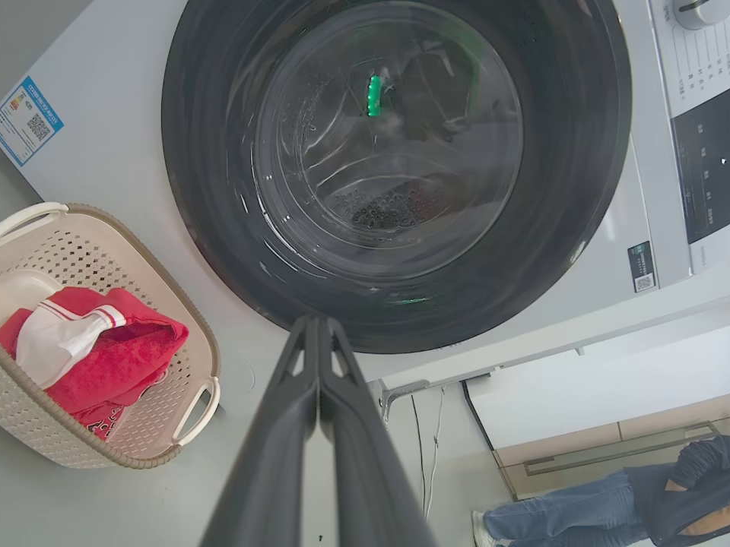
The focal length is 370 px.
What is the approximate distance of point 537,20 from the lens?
0.337 meters

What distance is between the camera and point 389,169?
0.453 m

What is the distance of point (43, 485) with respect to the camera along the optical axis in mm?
354

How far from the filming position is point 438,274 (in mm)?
452

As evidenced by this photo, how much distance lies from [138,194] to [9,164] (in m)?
0.177

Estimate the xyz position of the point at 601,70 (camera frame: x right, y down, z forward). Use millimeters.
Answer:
(200, -172, 336)

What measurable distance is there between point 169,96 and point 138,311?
0.225 metres

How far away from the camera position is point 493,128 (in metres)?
0.405

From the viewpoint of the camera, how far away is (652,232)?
44.3 centimetres

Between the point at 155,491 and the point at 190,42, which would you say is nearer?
the point at 190,42

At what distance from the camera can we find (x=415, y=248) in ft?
1.551

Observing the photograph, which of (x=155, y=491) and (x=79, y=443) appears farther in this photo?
(x=155, y=491)

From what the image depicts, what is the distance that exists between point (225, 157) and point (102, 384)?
271 mm

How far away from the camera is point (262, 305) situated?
46.4 centimetres

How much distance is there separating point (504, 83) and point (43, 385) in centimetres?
53.1

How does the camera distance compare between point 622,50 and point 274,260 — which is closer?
point 622,50

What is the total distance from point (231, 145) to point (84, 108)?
17.7 cm

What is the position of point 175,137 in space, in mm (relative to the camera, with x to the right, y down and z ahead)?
(-202, -147, 382)

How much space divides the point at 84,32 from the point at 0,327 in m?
0.321

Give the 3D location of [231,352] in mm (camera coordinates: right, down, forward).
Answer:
(-205, 123, 553)

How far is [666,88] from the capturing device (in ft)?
1.235
